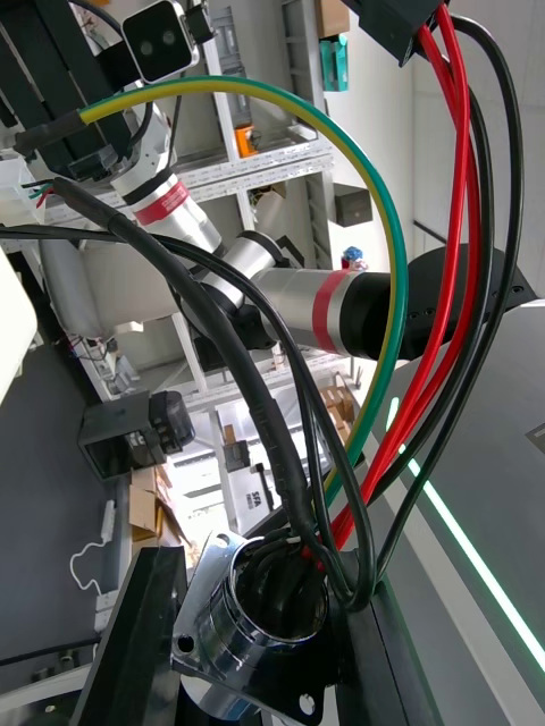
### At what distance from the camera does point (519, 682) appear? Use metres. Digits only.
0.137

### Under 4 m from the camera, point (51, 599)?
yep

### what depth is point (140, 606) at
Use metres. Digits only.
0.079

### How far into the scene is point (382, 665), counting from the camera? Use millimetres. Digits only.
71

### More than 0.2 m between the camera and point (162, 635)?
nope

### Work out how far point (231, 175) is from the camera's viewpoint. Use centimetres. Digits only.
217.5

